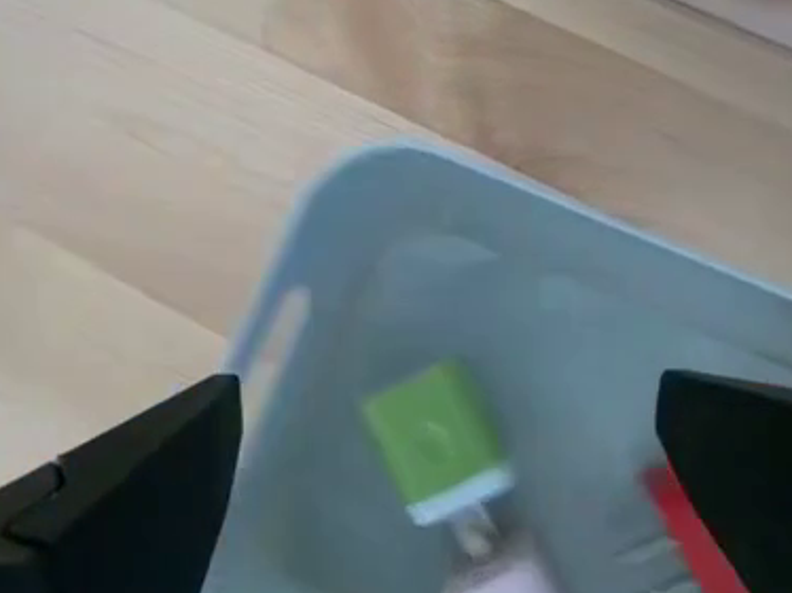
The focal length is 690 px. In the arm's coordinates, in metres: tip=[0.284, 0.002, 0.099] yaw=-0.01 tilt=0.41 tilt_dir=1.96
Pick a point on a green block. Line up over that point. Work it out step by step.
Green block: pixel (437, 428)
Going straight down, the gripper lands at: (485, 353)
Error right in the picture ≈ -0.012 m
Error up in the picture ≈ -0.019 m
Picture right, in the arm's axes = (cos(yaw), sin(yaw)) = (cos(-0.01), sin(-0.01)) = (1.000, -0.010)
Picture up, in the arm's axes = (-sin(yaw), cos(yaw)) = (0.010, 1.000)
Move = error right * picture right + error up * picture up = -0.012 * (1.000, -0.010) + (-0.019) * (0.010, 1.000) = (-0.012, -0.019) m
Goal = tip + move = (0.284, 0.002) + (-0.012, -0.019) = (0.272, -0.017) m
Distance to move = sqrt((-0.012)^2 + (-0.019)^2) = 0.022 m
Lined up before the move (within 0.02 m)? 0.022 >= 0.02, so no
